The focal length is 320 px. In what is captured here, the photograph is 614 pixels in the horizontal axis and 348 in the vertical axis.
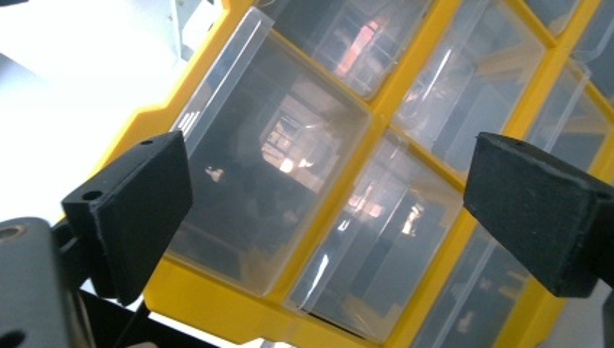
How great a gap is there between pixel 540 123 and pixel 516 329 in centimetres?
15.1

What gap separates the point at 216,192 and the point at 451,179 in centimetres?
14.6

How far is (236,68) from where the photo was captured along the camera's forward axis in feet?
0.441

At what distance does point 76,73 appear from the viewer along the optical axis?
1497 mm

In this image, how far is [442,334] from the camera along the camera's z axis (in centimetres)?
20.3

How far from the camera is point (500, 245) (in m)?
0.224

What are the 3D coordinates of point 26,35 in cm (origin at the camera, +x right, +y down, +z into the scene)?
(-128.6, -63.7, 143.6)

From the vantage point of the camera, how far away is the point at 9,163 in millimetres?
1238

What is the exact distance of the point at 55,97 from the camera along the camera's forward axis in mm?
1312

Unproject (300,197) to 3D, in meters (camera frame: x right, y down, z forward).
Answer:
(-0.003, 0.013, 0.169)

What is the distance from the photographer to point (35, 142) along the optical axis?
1272 millimetres

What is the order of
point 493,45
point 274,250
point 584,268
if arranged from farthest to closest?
point 493,45
point 274,250
point 584,268

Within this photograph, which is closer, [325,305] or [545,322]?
[325,305]

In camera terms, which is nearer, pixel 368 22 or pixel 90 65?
pixel 368 22

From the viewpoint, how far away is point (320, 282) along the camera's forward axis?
0.172 meters

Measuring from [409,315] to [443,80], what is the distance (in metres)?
0.149

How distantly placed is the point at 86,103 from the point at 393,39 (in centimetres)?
155.9

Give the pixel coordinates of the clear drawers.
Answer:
[290,167]
